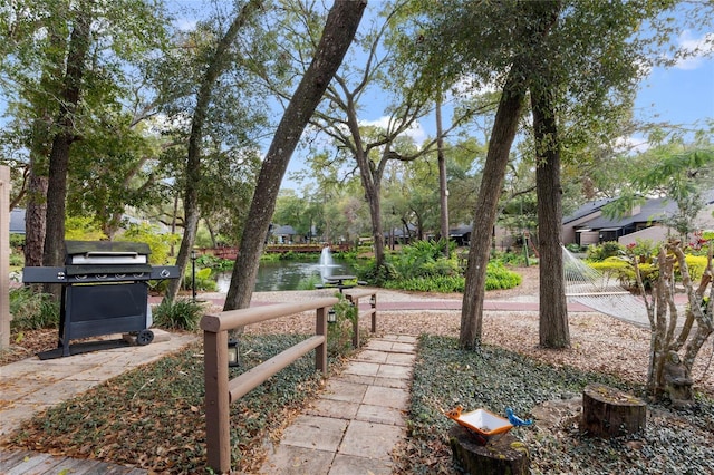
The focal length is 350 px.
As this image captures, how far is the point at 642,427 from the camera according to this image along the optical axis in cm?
212

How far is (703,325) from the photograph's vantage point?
252 centimetres

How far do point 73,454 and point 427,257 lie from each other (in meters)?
9.90

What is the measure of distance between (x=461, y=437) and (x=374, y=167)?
11.1m

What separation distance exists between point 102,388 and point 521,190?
53.8 feet

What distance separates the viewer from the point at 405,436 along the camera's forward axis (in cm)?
201

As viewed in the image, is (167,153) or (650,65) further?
(167,153)

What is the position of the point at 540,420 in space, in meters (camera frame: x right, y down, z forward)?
(1.22, 1.22, 2.32)

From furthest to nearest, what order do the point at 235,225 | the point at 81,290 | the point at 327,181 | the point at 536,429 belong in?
the point at 327,181 > the point at 235,225 > the point at 81,290 > the point at 536,429

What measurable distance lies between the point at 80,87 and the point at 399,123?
887 cm

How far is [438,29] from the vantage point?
3576mm

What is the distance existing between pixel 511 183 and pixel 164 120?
46.9 ft

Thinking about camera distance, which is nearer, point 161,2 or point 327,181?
point 161,2

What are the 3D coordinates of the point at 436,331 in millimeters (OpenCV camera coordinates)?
(1161, 1372, 5094)

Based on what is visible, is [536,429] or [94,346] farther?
[94,346]

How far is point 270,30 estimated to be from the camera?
22.1 feet

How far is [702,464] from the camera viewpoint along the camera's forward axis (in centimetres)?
187

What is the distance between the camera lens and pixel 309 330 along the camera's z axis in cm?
501

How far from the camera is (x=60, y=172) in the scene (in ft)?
16.1

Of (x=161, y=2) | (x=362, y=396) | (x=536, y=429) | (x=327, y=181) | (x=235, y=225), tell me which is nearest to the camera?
(x=536, y=429)

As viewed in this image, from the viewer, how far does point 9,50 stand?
371cm

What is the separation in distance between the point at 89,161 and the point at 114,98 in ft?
3.68

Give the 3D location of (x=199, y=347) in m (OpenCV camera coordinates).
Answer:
(-1.65, 1.15, 3.66)
